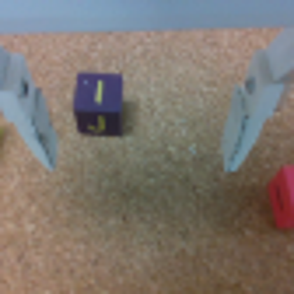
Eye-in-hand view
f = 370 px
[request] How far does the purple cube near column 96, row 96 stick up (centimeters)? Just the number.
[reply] 3.8
